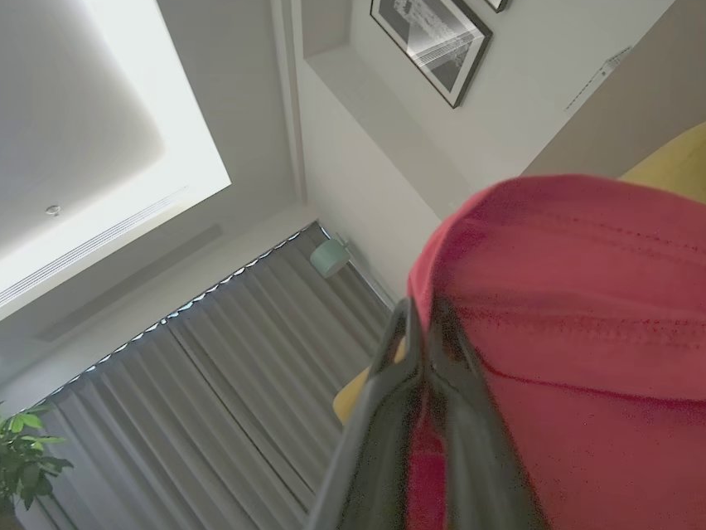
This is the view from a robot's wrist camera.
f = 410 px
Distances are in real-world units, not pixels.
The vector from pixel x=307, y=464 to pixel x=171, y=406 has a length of 1.14 m.
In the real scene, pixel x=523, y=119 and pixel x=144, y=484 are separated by 3.52 m, point to point.
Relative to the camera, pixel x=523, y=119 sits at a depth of 1.53 m.
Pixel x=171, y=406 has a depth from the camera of 3.35 m.
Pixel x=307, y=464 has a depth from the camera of 3.29 m.
